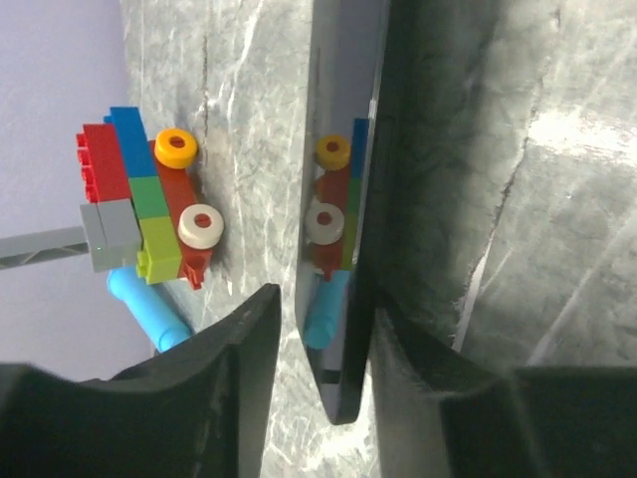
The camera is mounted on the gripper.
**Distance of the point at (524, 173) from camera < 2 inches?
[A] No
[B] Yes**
[A]

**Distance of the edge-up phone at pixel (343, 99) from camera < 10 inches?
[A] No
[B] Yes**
[B]

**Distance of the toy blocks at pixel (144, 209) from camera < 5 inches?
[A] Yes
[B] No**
[B]

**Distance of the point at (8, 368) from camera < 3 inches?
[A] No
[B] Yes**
[B]

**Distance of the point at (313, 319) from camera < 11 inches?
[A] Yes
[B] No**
[A]

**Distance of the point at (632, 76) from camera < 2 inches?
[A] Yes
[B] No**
[B]

